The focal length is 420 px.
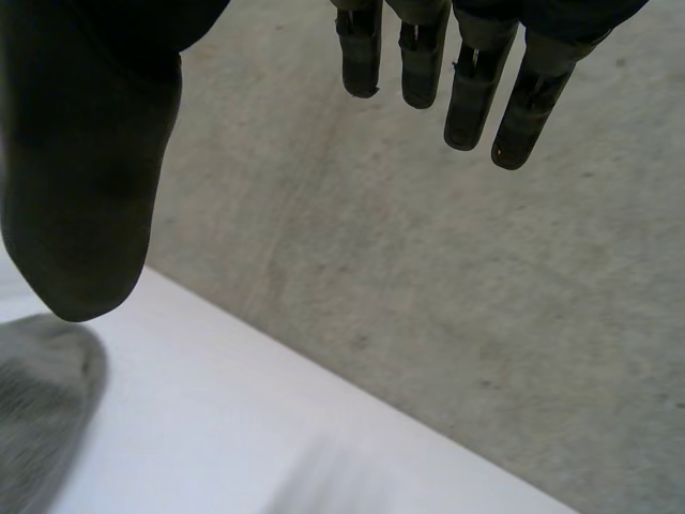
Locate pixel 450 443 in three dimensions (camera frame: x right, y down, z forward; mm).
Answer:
(172, 294, 649)

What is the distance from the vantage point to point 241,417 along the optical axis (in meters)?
0.509

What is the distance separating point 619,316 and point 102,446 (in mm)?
653

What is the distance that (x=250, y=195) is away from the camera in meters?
0.737

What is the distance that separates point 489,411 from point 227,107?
66.4cm

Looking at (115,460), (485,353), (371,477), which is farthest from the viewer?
(485,353)

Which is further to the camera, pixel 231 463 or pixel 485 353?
pixel 485 353

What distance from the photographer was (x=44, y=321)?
0.507 meters

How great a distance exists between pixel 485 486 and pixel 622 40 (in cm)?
63.5

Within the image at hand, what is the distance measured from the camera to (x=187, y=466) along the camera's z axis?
0.411m

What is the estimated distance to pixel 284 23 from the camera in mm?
696

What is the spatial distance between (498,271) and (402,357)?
20.1cm

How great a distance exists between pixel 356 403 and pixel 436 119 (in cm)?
45.0

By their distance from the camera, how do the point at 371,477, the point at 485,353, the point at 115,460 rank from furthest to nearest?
1. the point at 485,353
2. the point at 371,477
3. the point at 115,460

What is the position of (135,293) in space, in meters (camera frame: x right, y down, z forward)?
(-0.332, 0.066, 0.685)

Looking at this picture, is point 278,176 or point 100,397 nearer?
point 100,397

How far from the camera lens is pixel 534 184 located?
0.606 m

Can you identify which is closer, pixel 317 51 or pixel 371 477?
pixel 371 477

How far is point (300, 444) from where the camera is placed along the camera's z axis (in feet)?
1.659

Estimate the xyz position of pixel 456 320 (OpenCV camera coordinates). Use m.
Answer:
(0.182, 0.104, 0.652)

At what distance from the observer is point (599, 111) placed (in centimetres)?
57.4

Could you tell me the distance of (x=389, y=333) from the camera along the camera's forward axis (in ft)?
2.241

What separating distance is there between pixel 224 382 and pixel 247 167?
36.6cm
